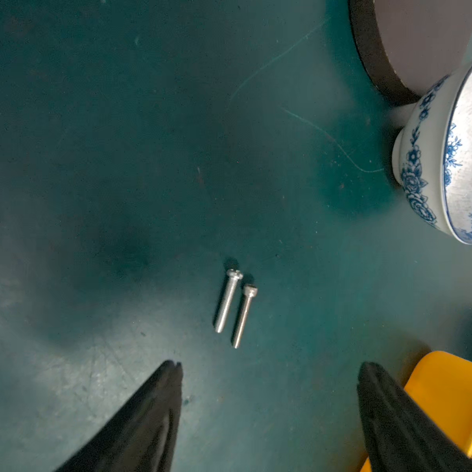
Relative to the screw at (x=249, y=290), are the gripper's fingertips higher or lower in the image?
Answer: Lower.
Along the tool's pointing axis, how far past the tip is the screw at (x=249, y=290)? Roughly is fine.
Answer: 6 centimetres.
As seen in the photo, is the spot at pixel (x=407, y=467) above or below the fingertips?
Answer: Below.
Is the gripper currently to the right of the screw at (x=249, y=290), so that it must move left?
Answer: Yes.
